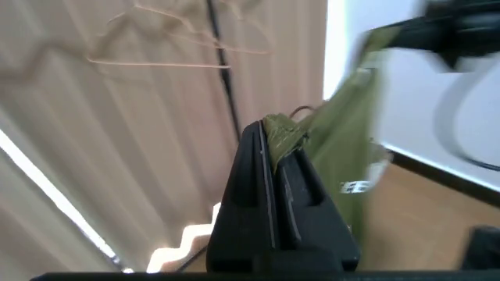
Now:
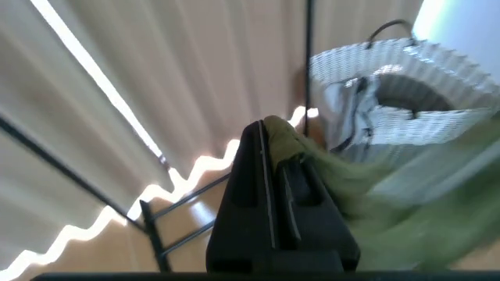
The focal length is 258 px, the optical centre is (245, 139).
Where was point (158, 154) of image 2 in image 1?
[111, 254]
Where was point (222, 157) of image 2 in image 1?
[178, 246]
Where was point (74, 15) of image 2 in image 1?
[26, 139]
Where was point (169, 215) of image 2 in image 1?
out of view
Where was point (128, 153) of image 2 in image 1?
[77, 261]
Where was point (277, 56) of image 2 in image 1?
[216, 143]
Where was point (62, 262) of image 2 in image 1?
out of view
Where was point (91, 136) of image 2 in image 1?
[34, 250]
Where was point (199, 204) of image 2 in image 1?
out of view
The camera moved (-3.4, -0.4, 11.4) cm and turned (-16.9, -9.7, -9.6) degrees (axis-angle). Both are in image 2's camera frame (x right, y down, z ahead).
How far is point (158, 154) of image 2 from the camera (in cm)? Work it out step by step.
Match in image 1: (111, 254)
Lens distortion: small
With the camera's turn undone = (111, 254) rotated by (16.9, 9.7, 9.6) degrees = (160, 150)
Disparity in y = 150 - 154 = -4 px, too small to triangulate
Depth ≈ 99.3 cm
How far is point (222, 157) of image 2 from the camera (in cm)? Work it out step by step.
Match in image 1: (178, 246)
Lens distortion: small
With the camera's turn undone = (178, 246) rotated by (16.9, 9.7, 9.6) degrees = (217, 155)
Disparity in x = 217 - 222 = -5 px, too small to triangulate
Depth ≈ 119.2 cm
